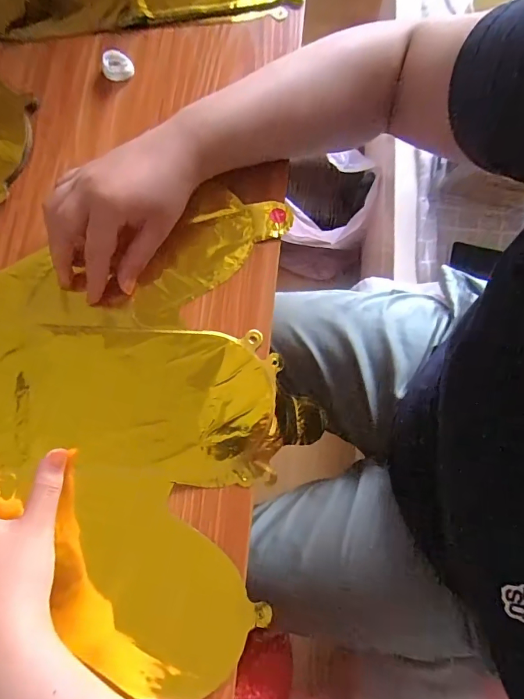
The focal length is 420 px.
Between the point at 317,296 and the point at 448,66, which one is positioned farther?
the point at 317,296

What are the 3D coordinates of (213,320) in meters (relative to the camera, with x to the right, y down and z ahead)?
(-0.042, -0.024, 0.350)

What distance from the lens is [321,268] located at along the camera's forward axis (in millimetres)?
1138

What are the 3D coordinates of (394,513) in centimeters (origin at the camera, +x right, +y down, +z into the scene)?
(15.4, 19.2, 48.5)

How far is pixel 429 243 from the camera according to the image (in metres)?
0.73

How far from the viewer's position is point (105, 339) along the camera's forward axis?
35.6 centimetres

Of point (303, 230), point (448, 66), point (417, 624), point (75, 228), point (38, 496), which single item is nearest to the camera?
point (38, 496)

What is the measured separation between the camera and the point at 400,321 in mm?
548

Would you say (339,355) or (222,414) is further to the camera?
(339,355)

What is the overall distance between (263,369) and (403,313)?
295mm

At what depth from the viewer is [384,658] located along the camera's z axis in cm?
49.8

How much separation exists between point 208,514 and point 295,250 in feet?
2.90

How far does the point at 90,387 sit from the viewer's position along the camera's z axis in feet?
1.17

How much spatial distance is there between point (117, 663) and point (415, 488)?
34.0 cm

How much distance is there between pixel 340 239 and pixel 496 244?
0.35 m

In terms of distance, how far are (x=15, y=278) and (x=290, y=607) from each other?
0.49 meters

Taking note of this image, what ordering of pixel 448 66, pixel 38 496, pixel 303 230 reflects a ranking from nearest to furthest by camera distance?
1. pixel 38 496
2. pixel 448 66
3. pixel 303 230

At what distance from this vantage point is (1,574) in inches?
10.03

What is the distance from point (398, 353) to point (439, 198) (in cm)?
38.2

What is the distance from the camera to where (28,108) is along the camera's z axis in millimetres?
397

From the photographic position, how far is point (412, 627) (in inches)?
18.75

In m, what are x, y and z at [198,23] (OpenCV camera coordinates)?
(-0.065, -0.329, 0.430)

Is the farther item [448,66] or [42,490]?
[448,66]
